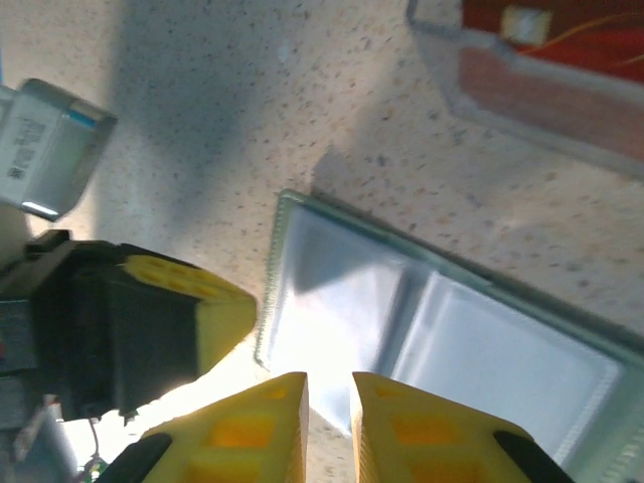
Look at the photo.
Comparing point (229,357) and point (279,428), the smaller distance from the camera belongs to point (279,428).
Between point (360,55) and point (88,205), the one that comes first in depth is point (360,55).
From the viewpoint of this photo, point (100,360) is 15.5 cm away.
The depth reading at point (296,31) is 17.3 cm.
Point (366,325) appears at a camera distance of 16.5 cm.
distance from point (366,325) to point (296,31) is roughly 13.2 cm
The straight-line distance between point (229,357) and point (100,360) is 10.7 cm.
